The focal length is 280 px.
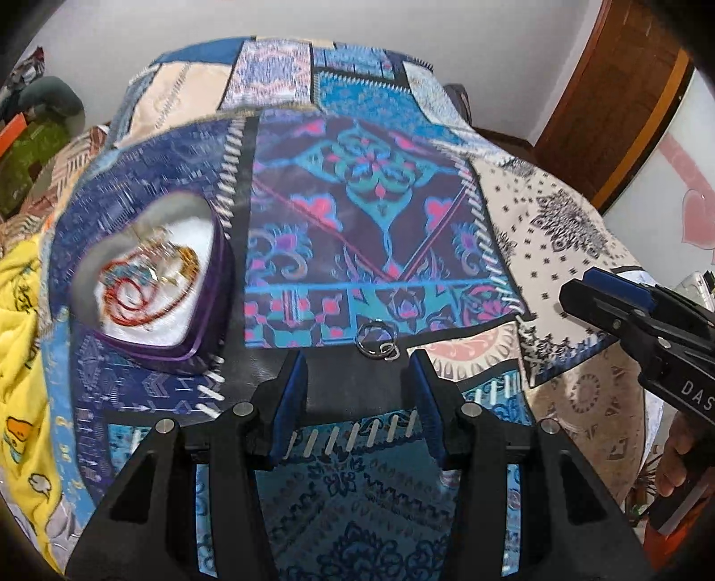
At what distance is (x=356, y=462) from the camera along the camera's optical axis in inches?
4.32

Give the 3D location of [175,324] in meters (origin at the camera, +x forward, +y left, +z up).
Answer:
(0.097, 0.077, -0.015)

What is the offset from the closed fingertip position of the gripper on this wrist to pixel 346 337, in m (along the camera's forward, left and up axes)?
(0.016, 0.006, 0.008)

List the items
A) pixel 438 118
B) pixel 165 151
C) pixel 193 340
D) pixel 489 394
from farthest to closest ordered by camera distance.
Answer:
pixel 438 118 → pixel 165 151 → pixel 489 394 → pixel 193 340

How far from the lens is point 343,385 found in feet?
0.432

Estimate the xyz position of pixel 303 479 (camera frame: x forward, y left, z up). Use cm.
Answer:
(9.8, 2.4, -8.4)

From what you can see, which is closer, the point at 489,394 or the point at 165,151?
the point at 489,394

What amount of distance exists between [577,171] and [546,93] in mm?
636

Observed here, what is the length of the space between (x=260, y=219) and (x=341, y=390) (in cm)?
11.9

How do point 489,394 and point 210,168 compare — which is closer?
point 489,394

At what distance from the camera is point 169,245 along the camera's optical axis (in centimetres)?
12.5

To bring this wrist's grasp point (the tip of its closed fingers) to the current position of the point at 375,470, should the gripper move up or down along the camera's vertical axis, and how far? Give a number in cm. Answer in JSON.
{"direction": "down", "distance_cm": 5.1}

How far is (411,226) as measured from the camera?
192 millimetres

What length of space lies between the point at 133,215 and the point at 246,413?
0.558ft

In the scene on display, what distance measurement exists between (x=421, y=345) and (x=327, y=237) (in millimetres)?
89

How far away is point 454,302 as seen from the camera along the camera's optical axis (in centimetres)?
17.6

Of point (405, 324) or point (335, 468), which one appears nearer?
point (335, 468)

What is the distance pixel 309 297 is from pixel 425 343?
0.072 metres

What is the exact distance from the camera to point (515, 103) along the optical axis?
1358mm

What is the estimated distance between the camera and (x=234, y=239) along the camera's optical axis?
0.161 m

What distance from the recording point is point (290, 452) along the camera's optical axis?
10.5cm

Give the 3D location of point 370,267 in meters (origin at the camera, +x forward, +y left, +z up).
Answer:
(0.174, -0.008, 0.013)

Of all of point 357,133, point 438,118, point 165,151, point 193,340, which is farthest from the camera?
point 438,118

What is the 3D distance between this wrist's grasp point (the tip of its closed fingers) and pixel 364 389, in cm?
1.7

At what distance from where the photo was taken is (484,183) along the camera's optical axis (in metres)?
0.230

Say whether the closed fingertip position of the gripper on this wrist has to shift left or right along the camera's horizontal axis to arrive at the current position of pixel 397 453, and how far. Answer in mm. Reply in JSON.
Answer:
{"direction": "right", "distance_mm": 19}

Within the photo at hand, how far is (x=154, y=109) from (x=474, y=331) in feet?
1.856
